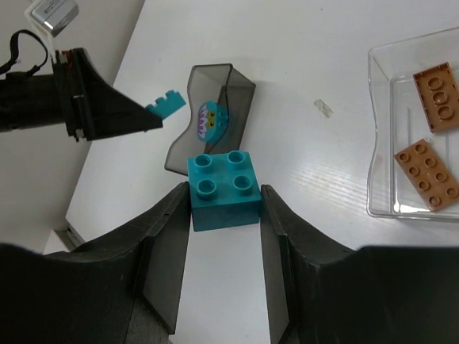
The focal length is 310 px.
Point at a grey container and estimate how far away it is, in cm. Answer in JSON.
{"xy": [243, 91], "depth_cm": 47.5}
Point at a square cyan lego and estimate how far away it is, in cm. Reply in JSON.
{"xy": [222, 189], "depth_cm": 14.4}
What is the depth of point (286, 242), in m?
0.080
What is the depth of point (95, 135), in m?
0.341
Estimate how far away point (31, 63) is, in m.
0.630
